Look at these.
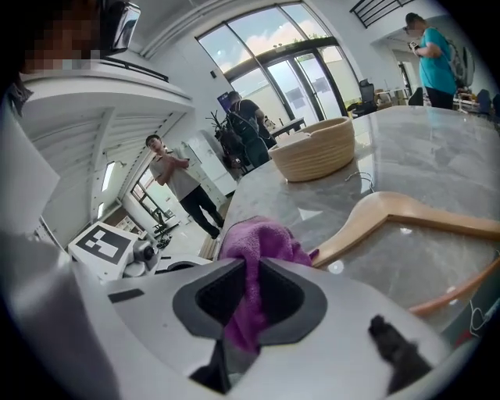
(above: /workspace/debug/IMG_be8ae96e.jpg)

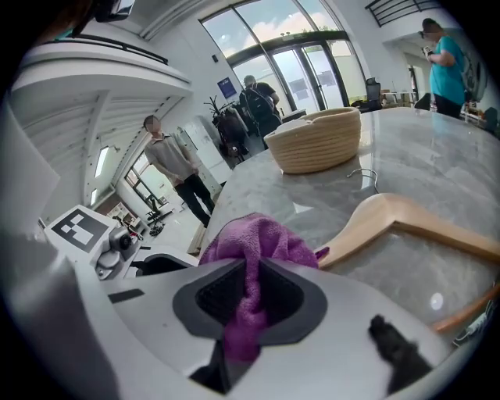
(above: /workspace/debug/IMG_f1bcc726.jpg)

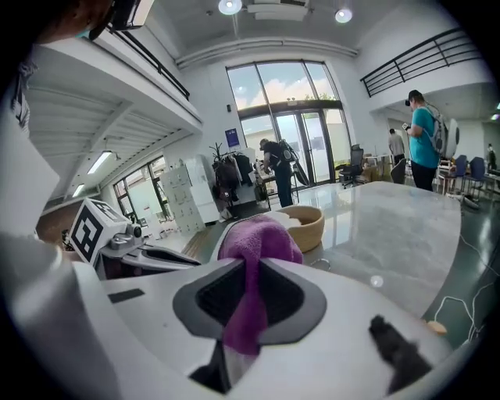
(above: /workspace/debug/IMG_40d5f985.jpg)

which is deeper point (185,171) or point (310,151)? point (310,151)
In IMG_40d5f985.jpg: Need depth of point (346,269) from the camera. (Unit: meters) 0.214 metres
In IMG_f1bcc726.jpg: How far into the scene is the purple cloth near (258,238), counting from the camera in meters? 0.106 metres
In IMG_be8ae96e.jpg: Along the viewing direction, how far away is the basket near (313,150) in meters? 0.208 metres
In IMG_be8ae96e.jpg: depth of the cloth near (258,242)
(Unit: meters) 0.104 metres
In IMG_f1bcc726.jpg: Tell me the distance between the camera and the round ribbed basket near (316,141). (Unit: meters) 0.179 metres
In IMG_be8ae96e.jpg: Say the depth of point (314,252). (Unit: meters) 0.122 metres
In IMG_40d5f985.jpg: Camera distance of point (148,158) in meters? 3.061 metres
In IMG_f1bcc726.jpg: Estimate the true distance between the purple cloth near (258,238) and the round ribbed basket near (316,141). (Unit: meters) 0.188 metres
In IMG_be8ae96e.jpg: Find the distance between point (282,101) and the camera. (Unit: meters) 2.507 metres
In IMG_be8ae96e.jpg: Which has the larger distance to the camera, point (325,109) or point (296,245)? point (325,109)
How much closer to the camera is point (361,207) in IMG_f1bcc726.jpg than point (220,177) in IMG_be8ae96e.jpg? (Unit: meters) 2.767 metres
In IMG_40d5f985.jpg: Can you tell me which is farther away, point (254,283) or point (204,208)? point (204,208)
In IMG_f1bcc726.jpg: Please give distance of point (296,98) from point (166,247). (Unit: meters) 3.725 metres
